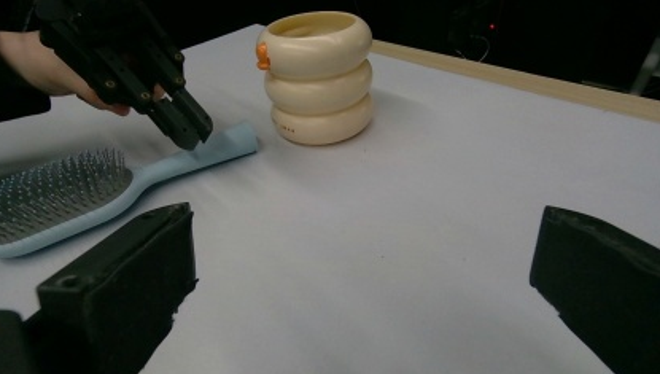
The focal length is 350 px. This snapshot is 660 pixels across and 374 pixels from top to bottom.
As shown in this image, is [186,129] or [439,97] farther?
[439,97]

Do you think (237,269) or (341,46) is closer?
(237,269)

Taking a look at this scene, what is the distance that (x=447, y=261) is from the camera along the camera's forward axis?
0.715 feet

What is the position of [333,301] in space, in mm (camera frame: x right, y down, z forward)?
(2, 68, 204)

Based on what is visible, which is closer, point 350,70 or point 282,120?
point 350,70

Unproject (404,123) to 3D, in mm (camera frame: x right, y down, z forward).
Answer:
(75, -64, 350)

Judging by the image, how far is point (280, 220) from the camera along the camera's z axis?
26.1cm

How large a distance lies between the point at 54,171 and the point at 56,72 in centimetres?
10.0

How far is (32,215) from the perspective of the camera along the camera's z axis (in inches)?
10.45

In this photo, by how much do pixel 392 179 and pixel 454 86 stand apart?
0.604 feet

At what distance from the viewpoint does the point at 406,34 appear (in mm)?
1462

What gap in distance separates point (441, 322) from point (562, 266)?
0.121 m

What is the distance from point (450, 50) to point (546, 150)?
4.362 feet

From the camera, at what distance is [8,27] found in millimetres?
257

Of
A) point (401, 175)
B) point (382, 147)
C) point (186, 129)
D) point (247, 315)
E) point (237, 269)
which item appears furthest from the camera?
point (382, 147)

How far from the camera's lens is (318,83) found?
289mm

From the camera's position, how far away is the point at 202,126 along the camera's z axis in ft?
0.875

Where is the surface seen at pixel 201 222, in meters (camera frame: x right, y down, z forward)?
(-0.100, 0.027, 0.268)

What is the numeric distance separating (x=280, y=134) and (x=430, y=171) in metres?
0.155

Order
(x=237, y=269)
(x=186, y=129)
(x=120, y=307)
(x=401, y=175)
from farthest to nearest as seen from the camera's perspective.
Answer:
(x=401, y=175), (x=186, y=129), (x=237, y=269), (x=120, y=307)

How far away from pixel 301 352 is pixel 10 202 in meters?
0.277

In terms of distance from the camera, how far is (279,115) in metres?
0.324

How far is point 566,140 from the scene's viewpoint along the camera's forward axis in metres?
0.303
